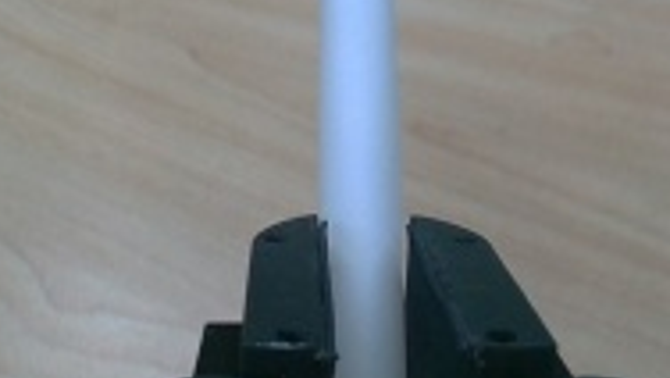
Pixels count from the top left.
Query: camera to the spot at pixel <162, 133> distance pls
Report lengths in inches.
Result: 10.7
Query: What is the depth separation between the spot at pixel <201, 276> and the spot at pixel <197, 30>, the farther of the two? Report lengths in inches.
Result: 2.5
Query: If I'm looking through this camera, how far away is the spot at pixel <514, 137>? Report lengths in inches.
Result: 10.0
